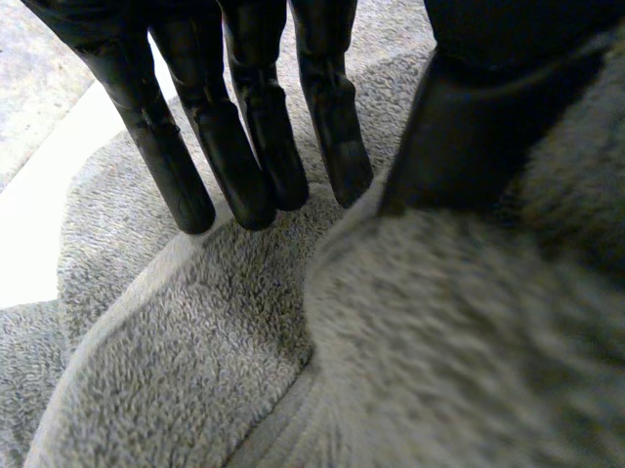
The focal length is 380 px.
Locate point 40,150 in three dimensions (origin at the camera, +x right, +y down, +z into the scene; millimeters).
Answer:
(-335, -107, 466)

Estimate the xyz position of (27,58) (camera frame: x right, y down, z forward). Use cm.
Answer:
(-33.9, -21.3, 45.1)

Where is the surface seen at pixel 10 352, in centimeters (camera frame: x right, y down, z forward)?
(-21.1, 8.1, 26.5)

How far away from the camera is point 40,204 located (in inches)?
15.06

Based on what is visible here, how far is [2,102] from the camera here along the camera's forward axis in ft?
1.448

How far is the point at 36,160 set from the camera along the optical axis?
453mm

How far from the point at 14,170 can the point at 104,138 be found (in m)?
0.159

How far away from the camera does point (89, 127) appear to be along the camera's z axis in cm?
43.2

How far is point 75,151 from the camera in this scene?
0.411 meters

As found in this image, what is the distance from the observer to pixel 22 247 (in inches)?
13.84

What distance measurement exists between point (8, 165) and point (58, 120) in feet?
0.263

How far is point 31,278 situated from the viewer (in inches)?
12.30

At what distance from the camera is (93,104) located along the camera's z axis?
464mm

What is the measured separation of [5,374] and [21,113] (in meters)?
0.347

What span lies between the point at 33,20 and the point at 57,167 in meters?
0.192

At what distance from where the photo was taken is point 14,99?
1.471 feet
